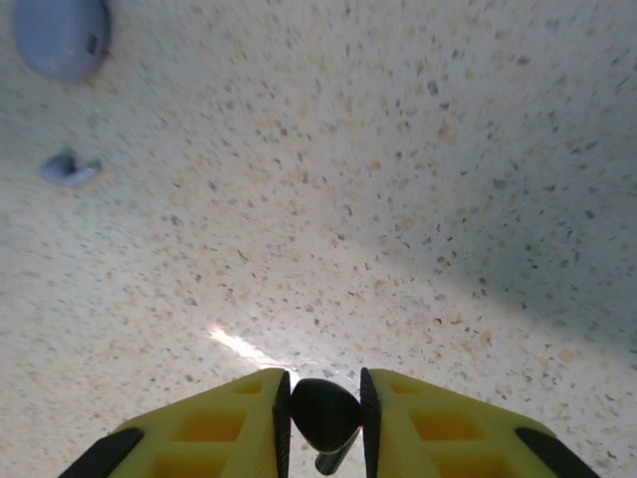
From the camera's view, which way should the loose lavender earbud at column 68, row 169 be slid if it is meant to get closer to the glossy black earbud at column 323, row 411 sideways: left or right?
right

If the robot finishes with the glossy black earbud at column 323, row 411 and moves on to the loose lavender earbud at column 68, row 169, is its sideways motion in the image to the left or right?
left

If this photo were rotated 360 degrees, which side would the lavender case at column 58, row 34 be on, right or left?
left

